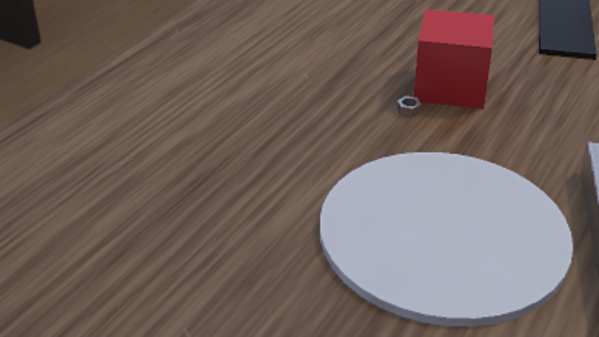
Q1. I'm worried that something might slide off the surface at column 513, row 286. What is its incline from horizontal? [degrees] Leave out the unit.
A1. 0

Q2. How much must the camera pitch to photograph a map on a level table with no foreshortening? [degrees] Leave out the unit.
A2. 53

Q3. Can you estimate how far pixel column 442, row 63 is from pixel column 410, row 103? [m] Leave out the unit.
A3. 0.024

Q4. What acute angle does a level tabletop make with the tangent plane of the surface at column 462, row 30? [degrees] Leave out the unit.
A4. 0

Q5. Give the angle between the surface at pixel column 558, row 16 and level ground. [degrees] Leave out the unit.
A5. 0

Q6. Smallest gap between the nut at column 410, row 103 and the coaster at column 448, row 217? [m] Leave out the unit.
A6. 0.032

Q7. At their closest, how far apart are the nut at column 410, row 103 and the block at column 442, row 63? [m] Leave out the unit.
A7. 0.005

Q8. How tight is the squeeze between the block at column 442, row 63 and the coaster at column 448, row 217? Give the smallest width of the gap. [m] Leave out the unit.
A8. 0.044

